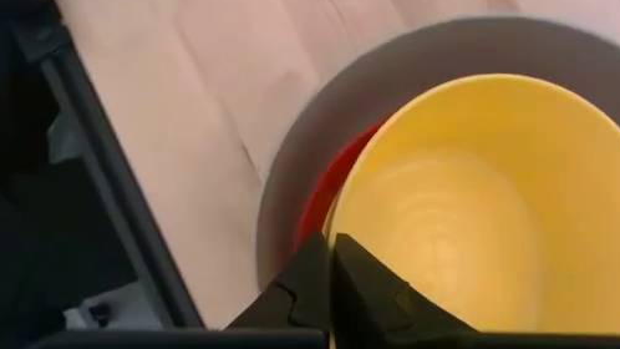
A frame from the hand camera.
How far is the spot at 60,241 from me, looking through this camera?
42.5 cm
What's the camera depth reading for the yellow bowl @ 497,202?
14.8 cm
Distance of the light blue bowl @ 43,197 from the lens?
No light blue bowl in view
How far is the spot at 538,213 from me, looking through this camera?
14.7 cm
